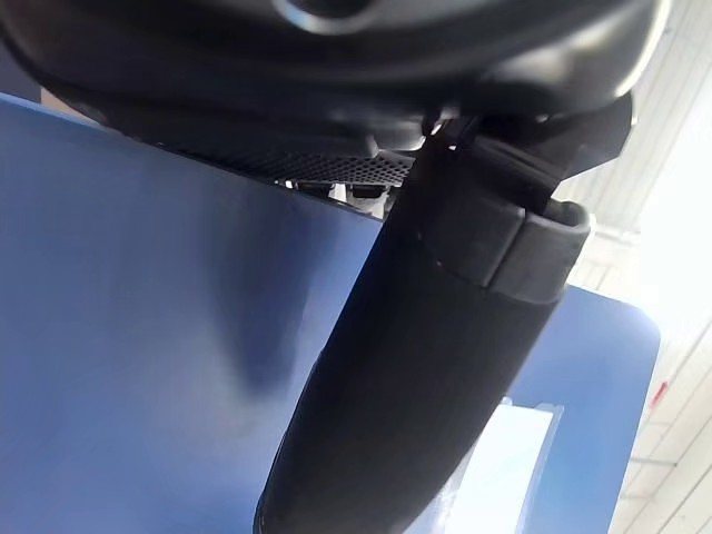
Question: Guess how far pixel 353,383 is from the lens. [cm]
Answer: Around 5.7 centimetres.

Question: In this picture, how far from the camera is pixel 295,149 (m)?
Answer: Around 0.065 metres.

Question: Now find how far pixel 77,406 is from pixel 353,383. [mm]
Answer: Around 126 millimetres.

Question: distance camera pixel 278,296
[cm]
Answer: Around 13.2 centimetres.

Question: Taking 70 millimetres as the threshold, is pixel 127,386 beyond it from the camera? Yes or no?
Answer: Yes.

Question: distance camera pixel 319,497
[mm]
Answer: Around 63 millimetres.

